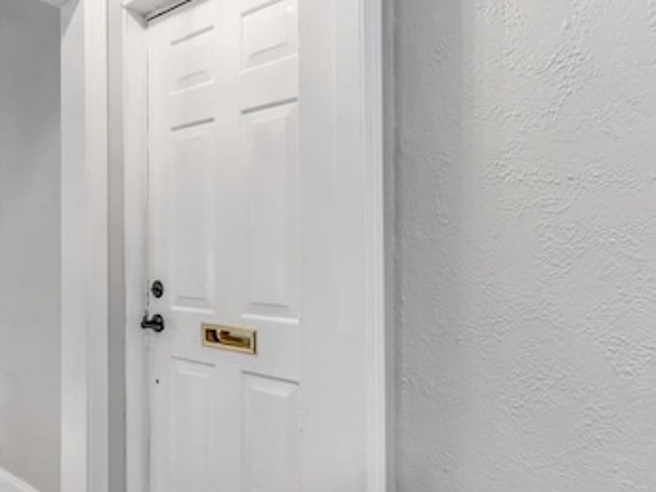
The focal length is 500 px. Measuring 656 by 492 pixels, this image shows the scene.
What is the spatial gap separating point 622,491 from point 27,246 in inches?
92.6

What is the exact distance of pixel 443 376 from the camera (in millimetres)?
1085

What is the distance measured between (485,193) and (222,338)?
1.00 m

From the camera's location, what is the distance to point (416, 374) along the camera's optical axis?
113 centimetres

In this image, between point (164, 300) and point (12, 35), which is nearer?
point (164, 300)

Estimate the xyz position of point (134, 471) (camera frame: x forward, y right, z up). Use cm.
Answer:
(184, -71, -83)

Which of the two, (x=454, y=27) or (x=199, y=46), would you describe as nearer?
(x=454, y=27)

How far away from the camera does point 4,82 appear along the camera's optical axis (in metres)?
2.37

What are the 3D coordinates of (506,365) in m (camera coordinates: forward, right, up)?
(1.00, 0.35, -0.24)

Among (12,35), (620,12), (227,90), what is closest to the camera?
(620,12)

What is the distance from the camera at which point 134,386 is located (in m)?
1.84

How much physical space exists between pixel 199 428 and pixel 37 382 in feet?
3.15

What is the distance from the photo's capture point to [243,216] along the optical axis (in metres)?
1.60

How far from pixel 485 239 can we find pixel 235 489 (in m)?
1.18

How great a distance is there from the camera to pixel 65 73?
1.81 metres

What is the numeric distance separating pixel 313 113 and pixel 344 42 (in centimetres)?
17

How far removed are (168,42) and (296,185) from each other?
815mm

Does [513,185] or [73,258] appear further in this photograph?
[73,258]

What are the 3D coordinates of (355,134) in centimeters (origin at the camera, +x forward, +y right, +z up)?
(111, 6, 25)

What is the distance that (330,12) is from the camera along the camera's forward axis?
1160 mm

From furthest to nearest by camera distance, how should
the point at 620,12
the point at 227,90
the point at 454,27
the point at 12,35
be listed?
the point at 12,35
the point at 227,90
the point at 454,27
the point at 620,12

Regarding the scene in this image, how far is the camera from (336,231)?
1.14 metres

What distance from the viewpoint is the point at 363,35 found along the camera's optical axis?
1.11 metres
